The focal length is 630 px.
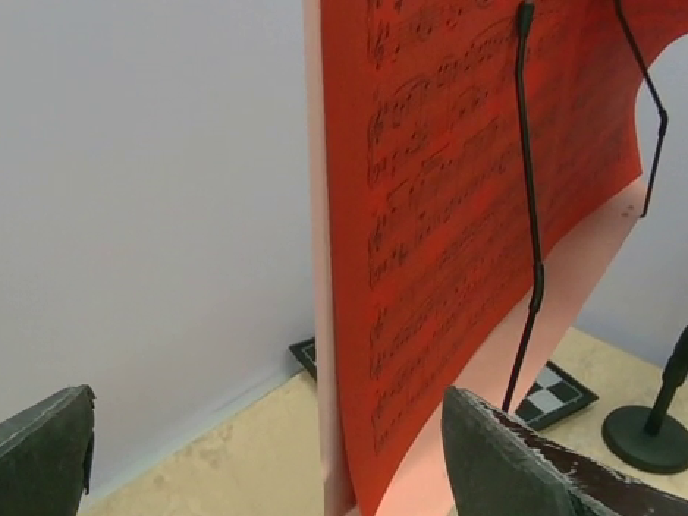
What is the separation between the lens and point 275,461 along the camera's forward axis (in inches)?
31.38

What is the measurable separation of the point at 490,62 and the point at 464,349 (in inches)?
5.55

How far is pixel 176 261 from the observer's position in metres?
0.747

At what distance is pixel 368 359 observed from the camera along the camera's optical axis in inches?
8.82

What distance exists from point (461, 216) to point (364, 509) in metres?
0.123

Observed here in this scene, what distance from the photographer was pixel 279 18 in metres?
0.738

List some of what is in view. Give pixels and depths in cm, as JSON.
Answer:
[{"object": "small black mic stand", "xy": [653, 430], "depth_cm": 83.0}]

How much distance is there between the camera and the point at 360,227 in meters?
0.191

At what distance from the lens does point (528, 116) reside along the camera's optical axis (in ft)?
0.947

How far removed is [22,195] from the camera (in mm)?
585

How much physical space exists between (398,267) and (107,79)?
0.496 metres

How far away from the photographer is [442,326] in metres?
0.276

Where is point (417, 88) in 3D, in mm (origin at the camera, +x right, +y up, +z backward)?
(22, 50, -194)

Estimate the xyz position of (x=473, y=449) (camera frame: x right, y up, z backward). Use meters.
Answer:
(0.025, -0.037, -0.122)

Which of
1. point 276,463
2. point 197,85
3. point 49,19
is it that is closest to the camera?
point 49,19

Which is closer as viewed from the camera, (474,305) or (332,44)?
(332,44)

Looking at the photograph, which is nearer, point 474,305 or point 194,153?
point 474,305

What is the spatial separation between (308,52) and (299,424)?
0.751m
